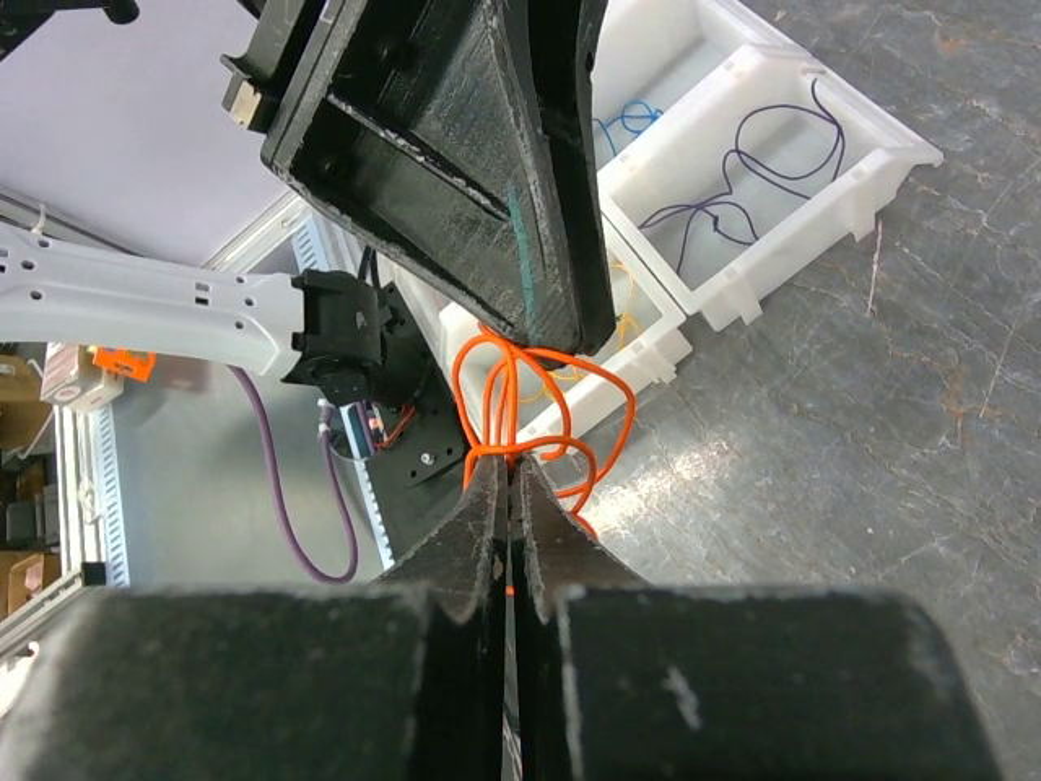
The width of the white plastic compartment tray at <670, 166> is 18.0cm.
